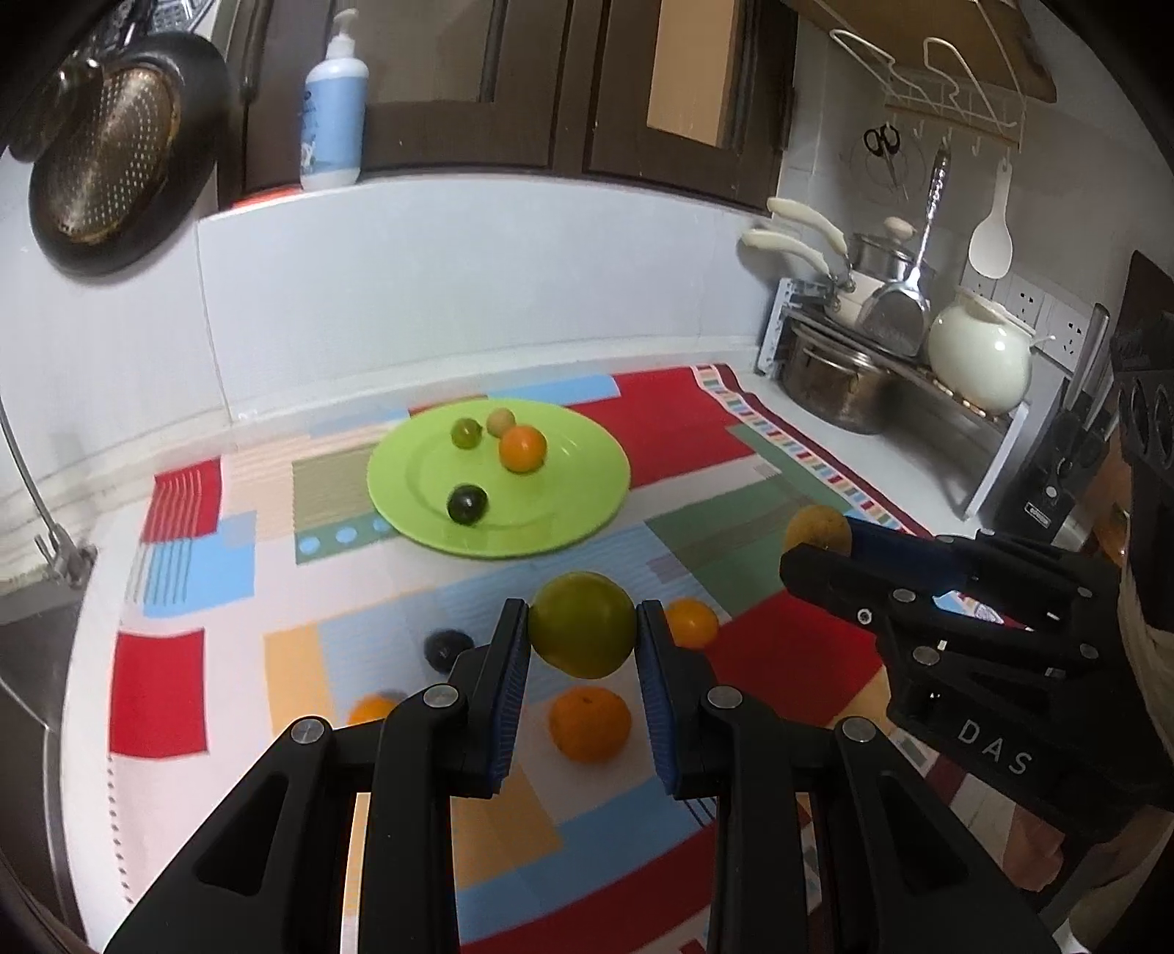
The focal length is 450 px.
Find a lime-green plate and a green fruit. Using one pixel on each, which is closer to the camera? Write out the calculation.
Lime-green plate: at (540, 511), depth ≈ 34.7 cm
Green fruit: at (580, 627), depth ≈ 10.3 cm
Compare the depths: 10.3 < 34.7
Closer: green fruit
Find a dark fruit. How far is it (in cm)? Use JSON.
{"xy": [446, 643], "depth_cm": 22.7}
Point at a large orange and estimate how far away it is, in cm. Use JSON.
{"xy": [588, 720], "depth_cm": 19.2}
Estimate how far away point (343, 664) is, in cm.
22.8
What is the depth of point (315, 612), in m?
0.252
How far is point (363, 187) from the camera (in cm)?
28.8
